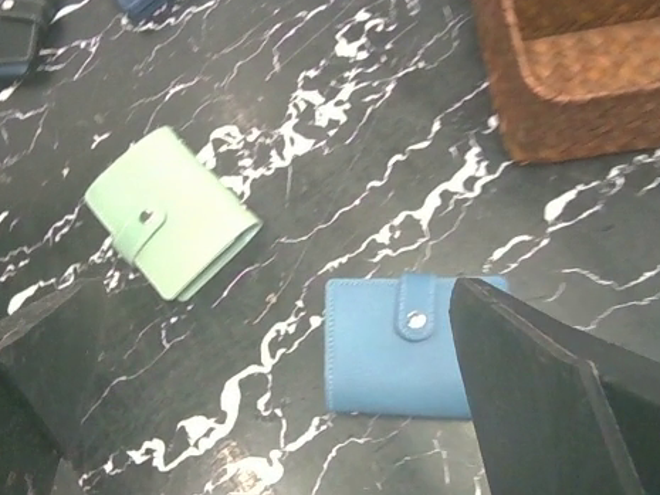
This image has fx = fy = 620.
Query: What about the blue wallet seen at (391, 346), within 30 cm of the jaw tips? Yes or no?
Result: Yes
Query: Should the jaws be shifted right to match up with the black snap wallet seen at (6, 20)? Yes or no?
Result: No
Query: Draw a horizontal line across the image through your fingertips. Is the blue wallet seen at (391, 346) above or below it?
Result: Below
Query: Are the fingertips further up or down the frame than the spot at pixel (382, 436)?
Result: Up
